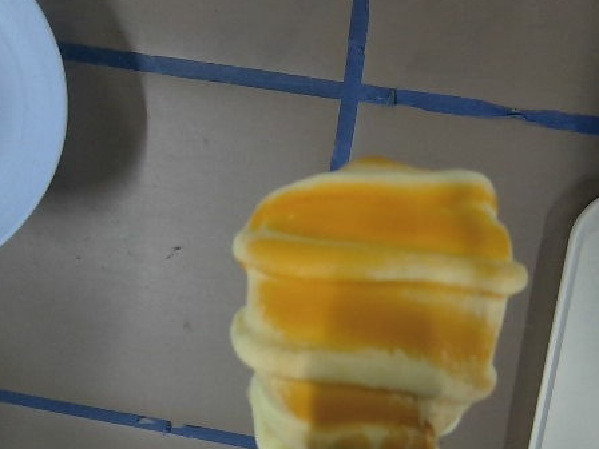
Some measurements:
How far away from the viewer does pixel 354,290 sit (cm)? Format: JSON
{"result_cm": 14.8}
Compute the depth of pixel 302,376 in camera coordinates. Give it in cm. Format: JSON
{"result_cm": 14.5}
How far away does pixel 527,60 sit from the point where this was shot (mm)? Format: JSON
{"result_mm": 337}
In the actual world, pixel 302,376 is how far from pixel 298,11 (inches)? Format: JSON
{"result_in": 10.0}
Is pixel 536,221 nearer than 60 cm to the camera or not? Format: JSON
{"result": true}
